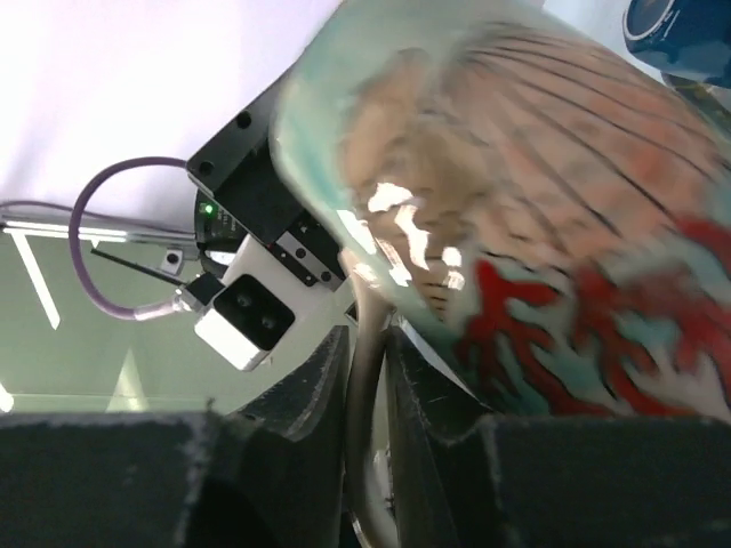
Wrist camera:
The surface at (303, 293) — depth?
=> It's 27.1 cm away.
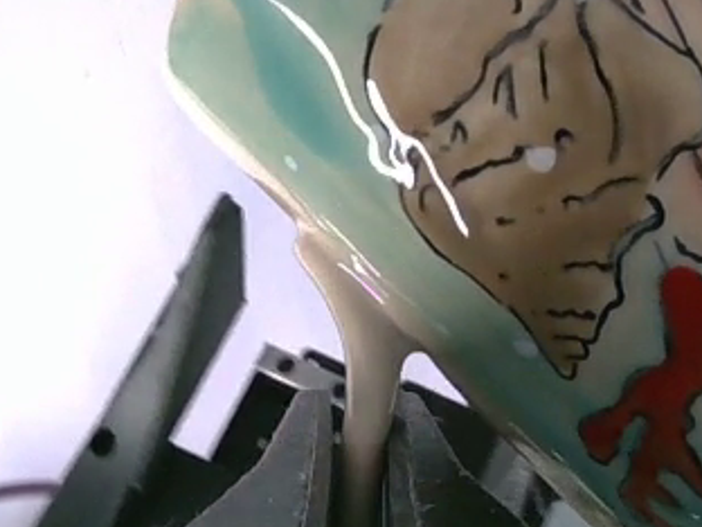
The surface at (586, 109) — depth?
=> It's 9.4 cm away.
